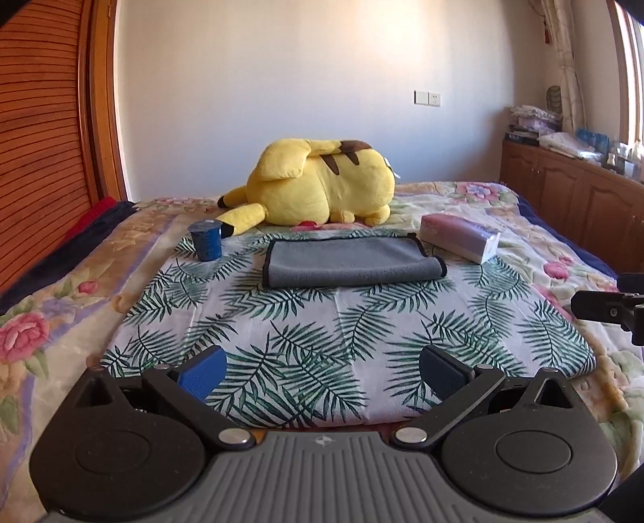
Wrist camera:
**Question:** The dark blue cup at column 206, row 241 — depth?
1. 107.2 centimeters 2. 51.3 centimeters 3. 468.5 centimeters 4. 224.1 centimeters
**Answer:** 2

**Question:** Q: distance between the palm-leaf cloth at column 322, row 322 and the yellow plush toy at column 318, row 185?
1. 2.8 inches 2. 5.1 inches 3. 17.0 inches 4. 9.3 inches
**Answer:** 3

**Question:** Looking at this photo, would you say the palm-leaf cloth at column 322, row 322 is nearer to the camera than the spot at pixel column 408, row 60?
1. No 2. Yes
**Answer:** 2

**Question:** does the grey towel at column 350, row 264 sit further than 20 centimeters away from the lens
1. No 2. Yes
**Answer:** 2

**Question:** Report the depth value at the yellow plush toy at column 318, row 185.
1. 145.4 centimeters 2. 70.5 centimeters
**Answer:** 2

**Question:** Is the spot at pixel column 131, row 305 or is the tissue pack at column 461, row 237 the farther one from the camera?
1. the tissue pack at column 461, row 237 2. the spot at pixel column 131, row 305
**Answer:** 1

